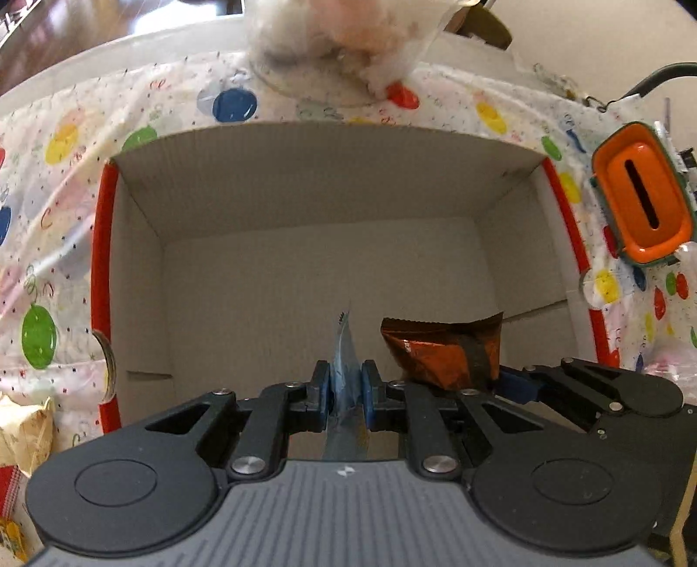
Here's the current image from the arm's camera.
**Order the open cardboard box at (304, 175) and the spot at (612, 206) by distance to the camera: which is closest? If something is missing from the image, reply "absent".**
Of the two, the open cardboard box at (304, 175) and the spot at (612, 206), the one nearest the camera is the open cardboard box at (304, 175).

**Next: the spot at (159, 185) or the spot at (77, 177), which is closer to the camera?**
The nearer to the camera, of the spot at (159, 185) and the spot at (77, 177), is the spot at (159, 185).

